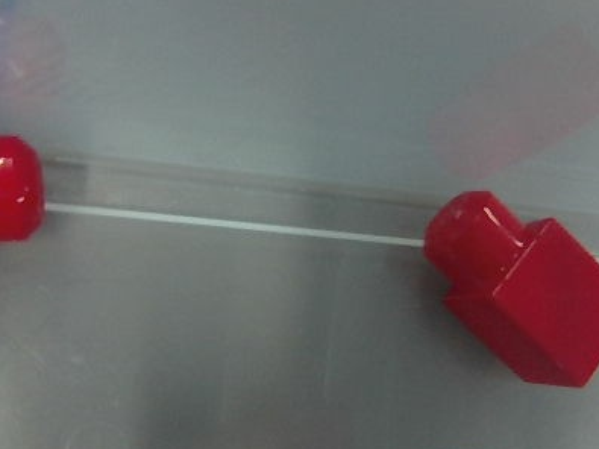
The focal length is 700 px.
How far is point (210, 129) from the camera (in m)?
0.210
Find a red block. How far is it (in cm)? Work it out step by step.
Position in the image: (531, 292)
Endpoints: (476, 333), (572, 238)
Size in pixels = sqrt((572 - 476)**2 + (333 - 238)**2) = 135 px
True size ~ 3.9 cm
Depth = focal length * true size / size in pixels = 700 * 3.9 / 135 = 20.2 cm
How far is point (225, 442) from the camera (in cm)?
19.8
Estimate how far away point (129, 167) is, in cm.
20.1
